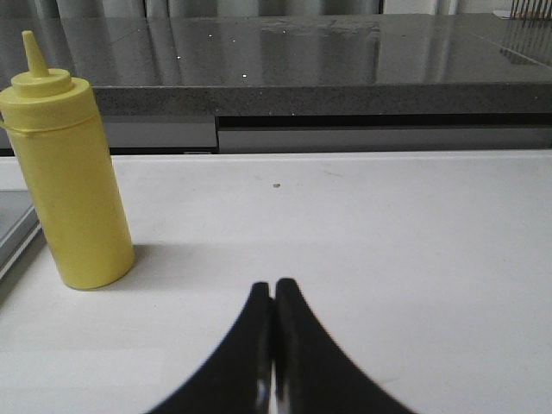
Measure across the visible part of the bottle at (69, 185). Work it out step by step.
Physical size ≈ 20.1 cm
Opposite edges: (23, 31), (100, 287)
Apparent size = √((100 - 23)² + (287 - 31)²) = 267 px
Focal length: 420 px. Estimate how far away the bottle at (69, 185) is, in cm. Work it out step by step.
Distance = focal length · physical size / apparent size = 420 · 20.1 / 267 = 31.6 cm
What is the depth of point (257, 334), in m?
0.085
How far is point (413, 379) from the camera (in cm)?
27.9
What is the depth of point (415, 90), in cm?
53.2
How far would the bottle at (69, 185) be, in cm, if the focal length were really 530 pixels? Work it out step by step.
Distance = focal length · physical size / apparent size = 530 · 20.1 / 267 = 39.9 cm
